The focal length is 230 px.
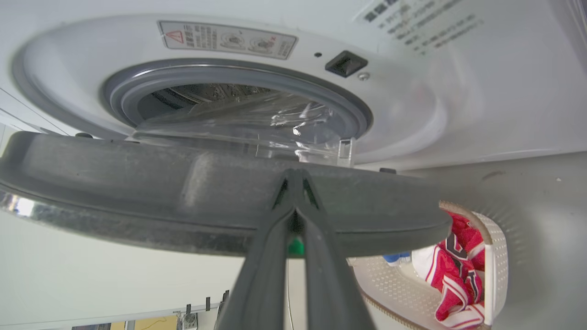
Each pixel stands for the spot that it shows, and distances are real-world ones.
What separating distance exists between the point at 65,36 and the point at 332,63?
177 millimetres

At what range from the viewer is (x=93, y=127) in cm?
30.8

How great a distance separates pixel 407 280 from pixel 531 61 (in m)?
0.555

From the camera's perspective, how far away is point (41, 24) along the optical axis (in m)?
0.118

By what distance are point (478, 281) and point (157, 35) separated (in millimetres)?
566

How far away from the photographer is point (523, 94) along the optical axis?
6.72 inches

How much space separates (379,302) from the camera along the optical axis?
0.479 metres

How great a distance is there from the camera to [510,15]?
0.318 ft

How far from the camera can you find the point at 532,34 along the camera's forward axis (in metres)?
0.107

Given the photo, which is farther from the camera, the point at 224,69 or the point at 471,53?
the point at 224,69

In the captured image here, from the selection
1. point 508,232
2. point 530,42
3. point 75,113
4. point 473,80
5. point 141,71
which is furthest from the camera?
point 508,232

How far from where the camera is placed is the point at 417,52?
13.2cm

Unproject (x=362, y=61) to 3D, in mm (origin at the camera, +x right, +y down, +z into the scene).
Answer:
(50, -72, 158)

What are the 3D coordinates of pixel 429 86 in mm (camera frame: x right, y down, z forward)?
(109, -60, 174)

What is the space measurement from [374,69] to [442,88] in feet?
0.192

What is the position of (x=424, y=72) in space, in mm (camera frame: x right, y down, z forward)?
(92, -63, 154)

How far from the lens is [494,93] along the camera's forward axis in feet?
0.569

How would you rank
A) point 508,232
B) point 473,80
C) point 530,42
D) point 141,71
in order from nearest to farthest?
point 530,42 → point 473,80 → point 141,71 → point 508,232

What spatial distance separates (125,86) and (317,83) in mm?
176

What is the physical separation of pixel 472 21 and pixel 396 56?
4.2 cm

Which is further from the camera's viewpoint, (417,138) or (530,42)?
(417,138)

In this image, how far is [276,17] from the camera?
0.401 ft

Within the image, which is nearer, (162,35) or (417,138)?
(162,35)
